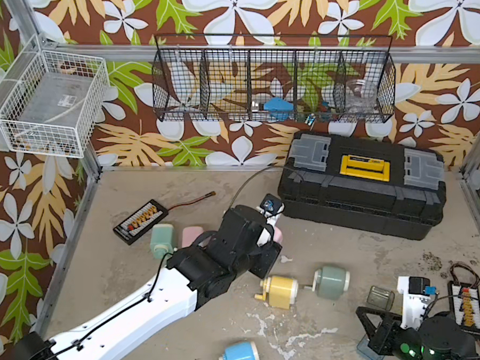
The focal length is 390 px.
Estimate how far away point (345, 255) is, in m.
1.032
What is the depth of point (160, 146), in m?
1.215
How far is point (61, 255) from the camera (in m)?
1.084
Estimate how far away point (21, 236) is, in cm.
88.9
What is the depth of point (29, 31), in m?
0.893
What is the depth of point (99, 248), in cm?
102.8
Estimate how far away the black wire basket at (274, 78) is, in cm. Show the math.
Real size ≈ 20.8 cm
Edges: (273, 121), (274, 35)
Size in pixels = √((274 - 273)² + (121 - 35)²) = 86 px
Distance from the camera = focal length × real size / size in pixels = 390 × 20.8 / 86 = 94.3 cm
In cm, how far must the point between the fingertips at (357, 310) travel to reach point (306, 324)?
19.5
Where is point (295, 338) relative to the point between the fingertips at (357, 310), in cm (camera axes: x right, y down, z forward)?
-10.8, 10.1, 13.7
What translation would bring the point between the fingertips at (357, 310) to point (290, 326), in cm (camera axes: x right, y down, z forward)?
-11.6, 7.8, 15.5
